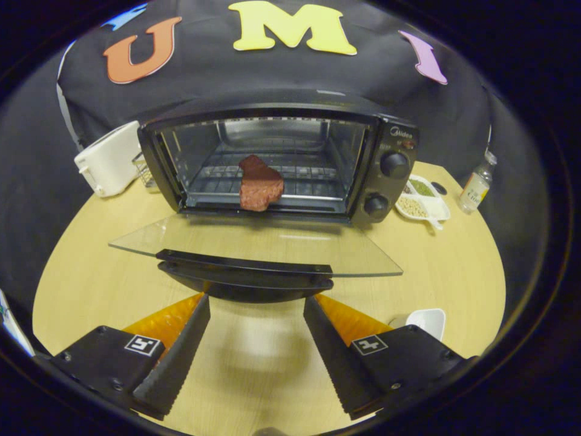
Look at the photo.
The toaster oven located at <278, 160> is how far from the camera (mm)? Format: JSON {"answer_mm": 372}
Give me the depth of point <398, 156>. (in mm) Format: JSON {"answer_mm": 193}
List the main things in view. In view are a black toaster oven with a piece of meat-like food in it, a white appliance, a white divided dish, a bottle, a small white container, large colorful letters, a table and the two gripper fingers.
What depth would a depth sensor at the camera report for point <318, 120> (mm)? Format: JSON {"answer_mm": 179}
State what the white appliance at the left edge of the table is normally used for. It looks like a toaster, which is normally used for toasting bread.
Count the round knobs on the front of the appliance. There are two round knobs.
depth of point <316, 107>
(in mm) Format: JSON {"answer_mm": 169}
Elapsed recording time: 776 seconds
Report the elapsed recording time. 776 seconds
